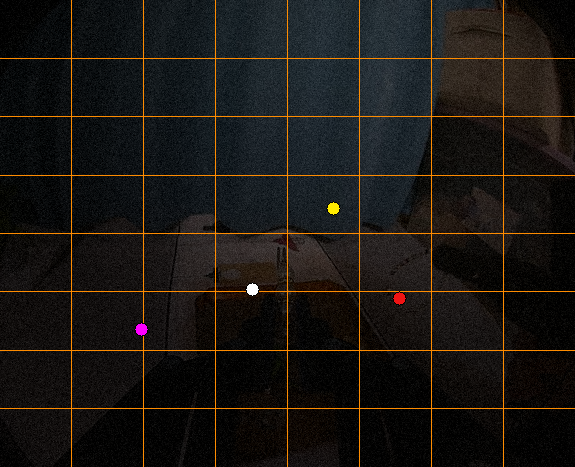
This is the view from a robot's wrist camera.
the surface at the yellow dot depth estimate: 46 centimetres
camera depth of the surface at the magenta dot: 25 centimetres
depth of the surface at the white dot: 35 centimetres
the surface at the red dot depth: 39 centimetres
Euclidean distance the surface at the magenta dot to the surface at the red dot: 45 centimetres
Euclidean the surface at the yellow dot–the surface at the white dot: 24 centimetres
